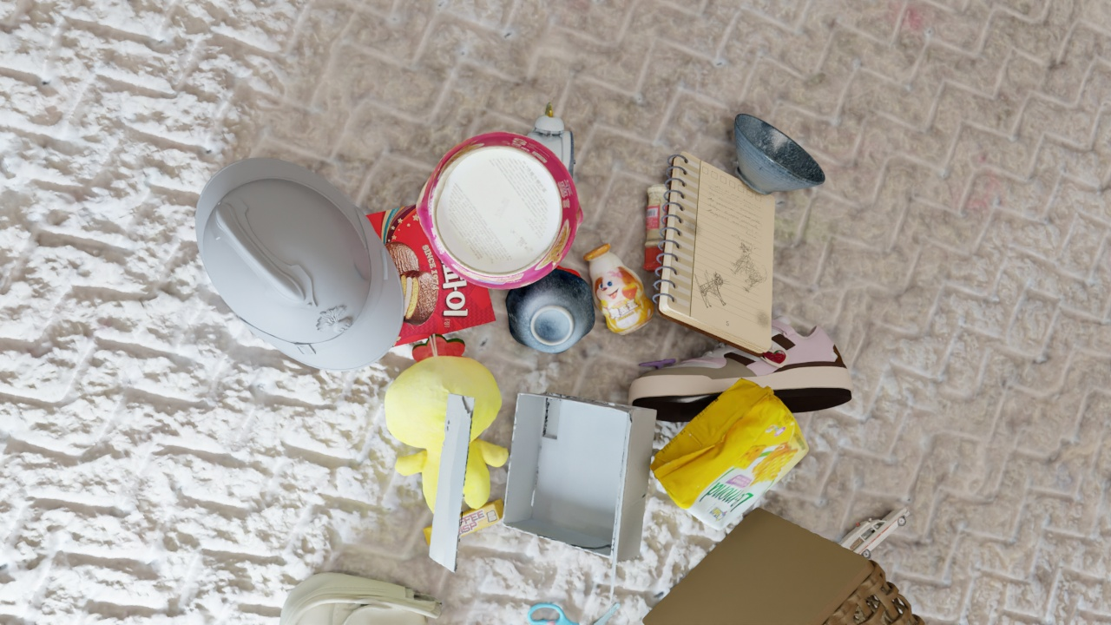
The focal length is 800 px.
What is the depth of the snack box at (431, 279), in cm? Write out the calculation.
Edge pixels: (412, 205), (441, 335)
True span ≈ 15.5 cm
Span in pixels = √((441 - 412)² + (335 - 205)²) = 133 px
Depth = focal length · true span / span in pixels = 800 · 15.5 / 133 = 93.2 cm
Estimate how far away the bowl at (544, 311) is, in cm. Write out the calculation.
Edge pixels: (506, 310), (594, 310)
True span ≈ 10.3 cm
Span in pixels = 594 - 506 = 88 px
Depth = focal length · true span / span in pixels = 800 · 10.3 / 88 = 93.6 cm
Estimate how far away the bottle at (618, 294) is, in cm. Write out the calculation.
Edge pixels: (596, 246), (637, 329)
True span ≈ 11.2 cm
Span in pixels = √((637 - 596)² + (329 - 246)²) = 93 px
Depth = focal length · true span / span in pixels = 800 · 11.2 / 93 = 96.3 cm
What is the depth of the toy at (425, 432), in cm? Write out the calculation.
Edge pixels: (432, 355), (432, 511)
True span ≈ 17.8 cm
Span in pixels = 511 - 355 = 156 px
Depth = focal length · true span / span in pixels = 800 · 17.8 / 156 = 91.3 cm
